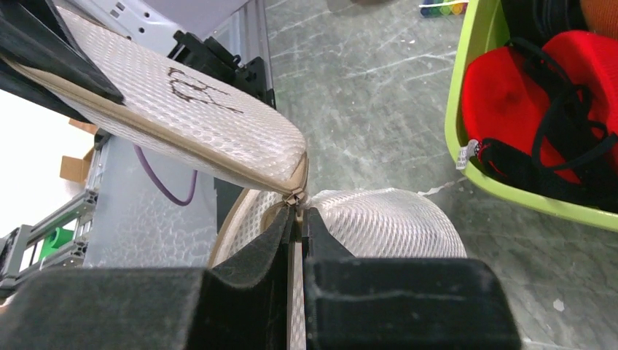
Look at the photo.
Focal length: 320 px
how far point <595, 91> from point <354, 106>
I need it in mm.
Approx. 234 mm
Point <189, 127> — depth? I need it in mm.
Approx. 128 mm
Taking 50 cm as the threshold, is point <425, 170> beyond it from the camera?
Nope
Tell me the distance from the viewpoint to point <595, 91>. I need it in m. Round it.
Approx. 0.22 m
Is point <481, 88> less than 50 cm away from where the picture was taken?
Yep
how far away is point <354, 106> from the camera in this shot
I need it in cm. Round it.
Approx. 40 cm
